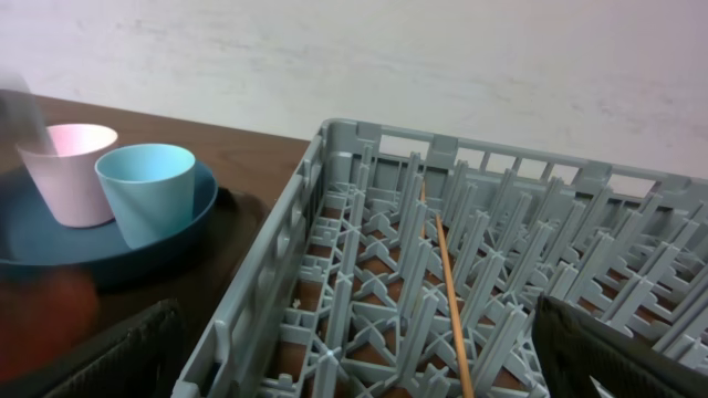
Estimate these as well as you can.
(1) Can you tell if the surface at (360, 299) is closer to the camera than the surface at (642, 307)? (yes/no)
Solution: Yes.
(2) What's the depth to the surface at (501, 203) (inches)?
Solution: 16.7
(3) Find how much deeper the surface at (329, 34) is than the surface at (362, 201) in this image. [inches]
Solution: 5.7
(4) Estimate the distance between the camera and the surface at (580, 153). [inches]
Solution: 22.4
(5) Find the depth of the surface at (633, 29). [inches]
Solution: 18.9
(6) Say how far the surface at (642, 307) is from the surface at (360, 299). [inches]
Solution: 11.5
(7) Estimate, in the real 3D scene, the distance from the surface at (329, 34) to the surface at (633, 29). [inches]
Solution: 16.4
